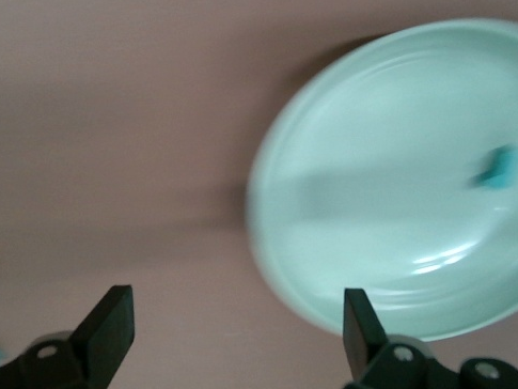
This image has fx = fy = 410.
Distance the end effector must still advance to come level with the green plate near (430, 176) (cm)? Leave out the unit. 8
Sideways, where's the green plate near (430, 176) compared to the fingertips (cm)? Leave out the unit. Count right as positive. 11
